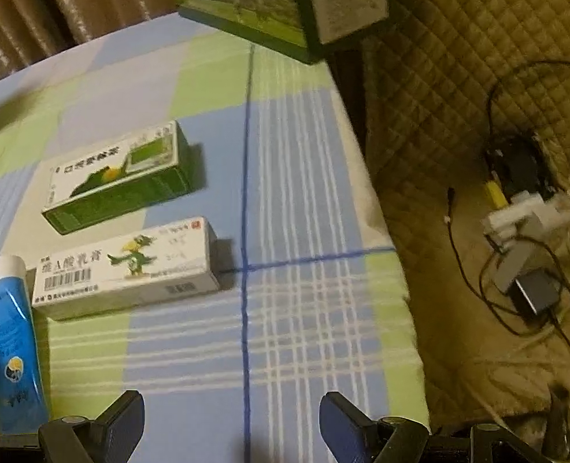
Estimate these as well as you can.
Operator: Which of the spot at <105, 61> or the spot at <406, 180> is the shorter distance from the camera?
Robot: the spot at <105, 61>
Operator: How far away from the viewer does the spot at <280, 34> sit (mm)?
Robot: 401 millimeters
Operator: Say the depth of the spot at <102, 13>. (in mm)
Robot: 1350 millimeters
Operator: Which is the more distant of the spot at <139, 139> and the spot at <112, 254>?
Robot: the spot at <139, 139>
